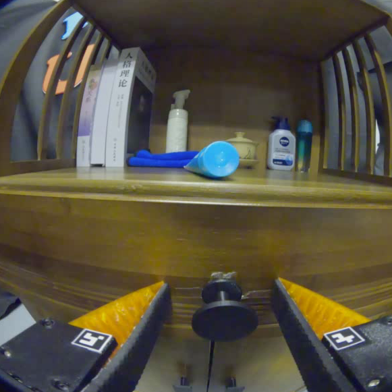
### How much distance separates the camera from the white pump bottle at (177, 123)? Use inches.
16.9 inches

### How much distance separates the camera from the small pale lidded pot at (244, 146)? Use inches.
16.0 inches

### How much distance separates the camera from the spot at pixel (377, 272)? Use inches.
5.2 inches

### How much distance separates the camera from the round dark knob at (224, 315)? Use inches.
3.9 inches

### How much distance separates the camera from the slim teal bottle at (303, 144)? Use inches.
17.8 inches

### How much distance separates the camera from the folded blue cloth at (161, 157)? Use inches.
14.1 inches

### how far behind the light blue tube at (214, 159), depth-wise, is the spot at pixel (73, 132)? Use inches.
6.7 inches

